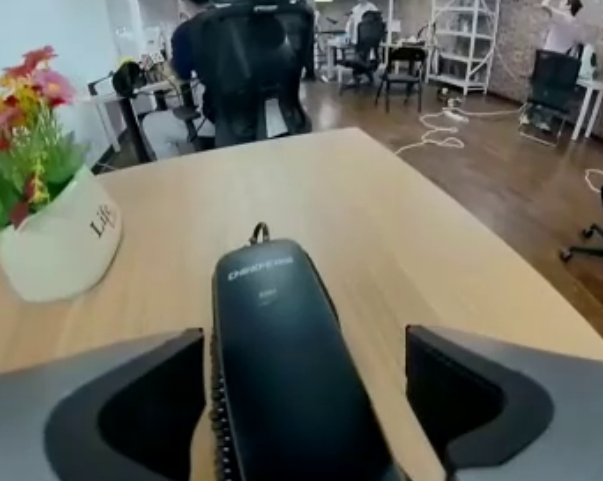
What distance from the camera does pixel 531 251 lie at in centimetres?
116.5

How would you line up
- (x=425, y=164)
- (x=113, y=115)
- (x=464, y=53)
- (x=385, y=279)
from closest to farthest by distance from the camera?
(x=385, y=279) → (x=425, y=164) → (x=113, y=115) → (x=464, y=53)

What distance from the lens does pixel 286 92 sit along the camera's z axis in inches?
41.09

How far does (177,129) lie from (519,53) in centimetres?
489.1

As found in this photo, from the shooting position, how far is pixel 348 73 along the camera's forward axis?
4183 millimetres

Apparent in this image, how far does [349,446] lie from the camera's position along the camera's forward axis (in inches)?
3.74

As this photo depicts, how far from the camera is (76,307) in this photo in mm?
183

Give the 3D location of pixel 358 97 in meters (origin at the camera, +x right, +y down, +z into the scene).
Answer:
(0.797, -1.967, 3.307)

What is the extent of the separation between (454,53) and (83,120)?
5.476m

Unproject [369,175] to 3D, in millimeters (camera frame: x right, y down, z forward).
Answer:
(82, -78, 307)

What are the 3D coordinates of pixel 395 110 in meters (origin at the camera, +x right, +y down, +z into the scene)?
(1.150, -1.565, 2.875)

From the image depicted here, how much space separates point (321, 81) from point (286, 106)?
3943 millimetres

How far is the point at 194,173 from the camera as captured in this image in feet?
1.090

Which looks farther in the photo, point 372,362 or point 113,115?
point 113,115

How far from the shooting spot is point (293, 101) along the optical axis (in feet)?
3.616

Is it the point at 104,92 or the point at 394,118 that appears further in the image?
the point at 394,118

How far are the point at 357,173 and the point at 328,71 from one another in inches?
201.49

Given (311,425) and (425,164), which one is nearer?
(311,425)

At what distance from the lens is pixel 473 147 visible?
206.8 cm

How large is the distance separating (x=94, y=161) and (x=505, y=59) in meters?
5.815

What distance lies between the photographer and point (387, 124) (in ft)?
8.208

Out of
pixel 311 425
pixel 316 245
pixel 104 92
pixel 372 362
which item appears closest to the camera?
pixel 311 425

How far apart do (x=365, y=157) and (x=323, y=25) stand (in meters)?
5.834
